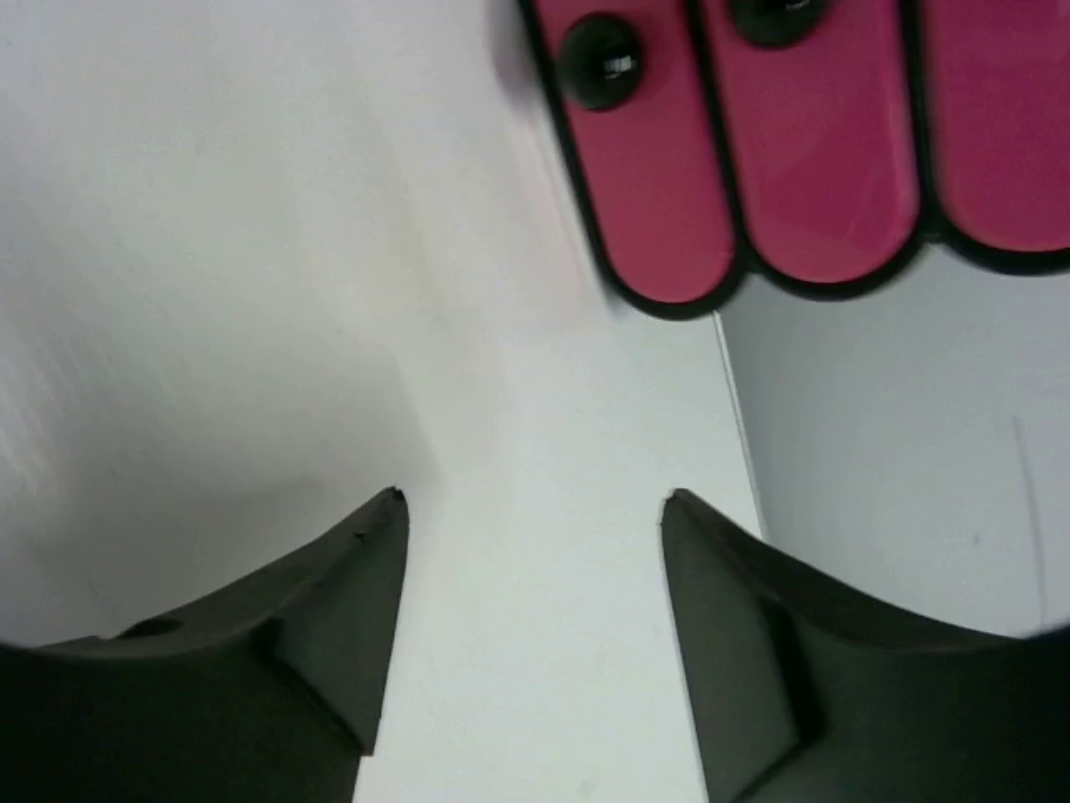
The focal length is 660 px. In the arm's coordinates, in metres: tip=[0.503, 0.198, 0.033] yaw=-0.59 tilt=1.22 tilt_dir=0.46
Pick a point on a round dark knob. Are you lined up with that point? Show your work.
Round dark knob: at (599, 59)
Going straight down, the gripper lands at: (393, 501)
Offset right in the image: about 0.052 m
Offset up in the image: about 0.140 m
Image right, in the arm's axes = (cos(yaw), sin(yaw)) = (cos(-0.59), sin(-0.59)) = (0.831, -0.556)
Image up, in the arm's axes = (-sin(yaw), cos(yaw)) = (0.556, 0.831)
Move = offset right * image right + offset up * image up = 0.052 * (0.831, -0.556) + 0.140 * (0.556, 0.831) = (0.121, 0.087) m
Target = tip + move = (0.503, 0.198) + (0.121, 0.087) = (0.624, 0.285) m
Distance to move = sqrt(0.121^2 + 0.087^2) = 0.149 m
Lined up (within 0.02 m)? 0.149 >= 0.02, so no
